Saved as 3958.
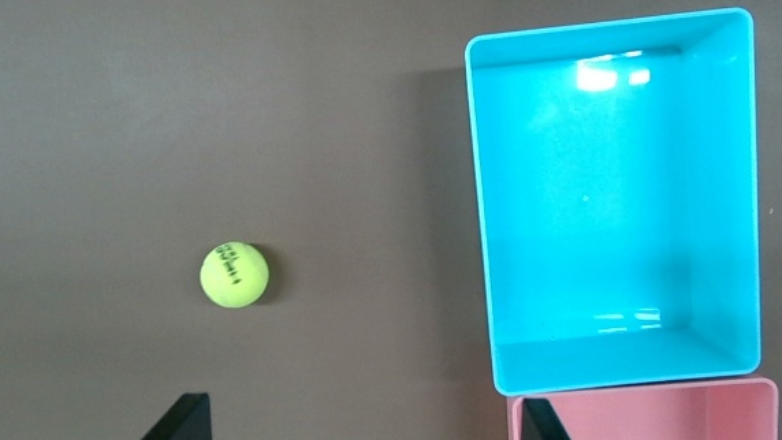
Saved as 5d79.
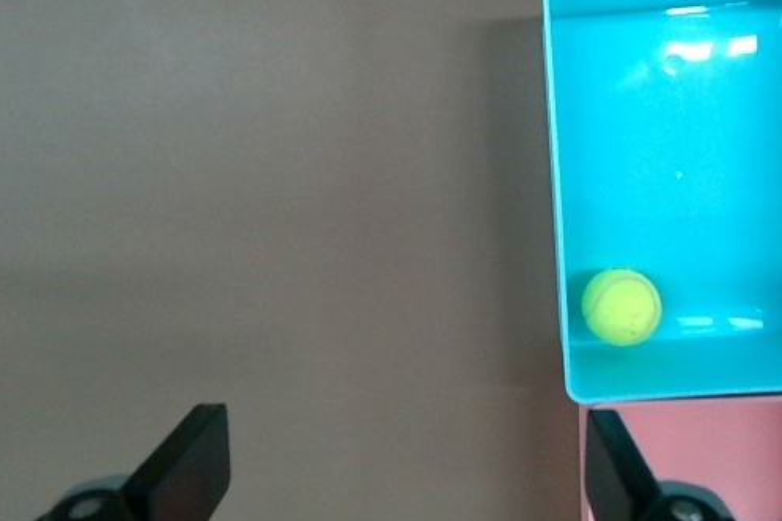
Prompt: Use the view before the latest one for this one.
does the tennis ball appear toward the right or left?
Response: left

